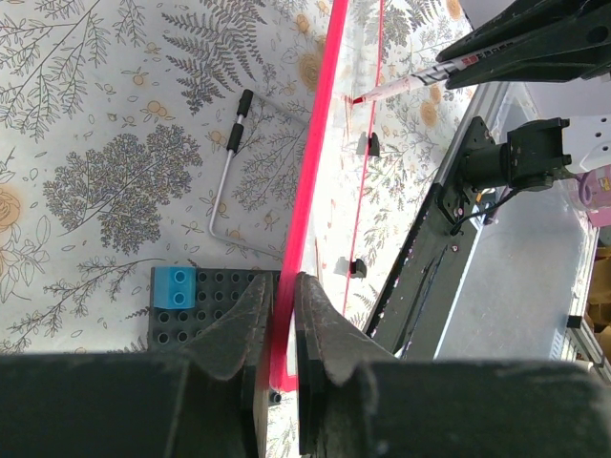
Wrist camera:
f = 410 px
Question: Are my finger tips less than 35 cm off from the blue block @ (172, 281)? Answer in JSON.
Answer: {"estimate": true}

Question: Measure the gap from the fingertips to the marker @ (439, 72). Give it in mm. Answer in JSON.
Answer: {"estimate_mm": 171}

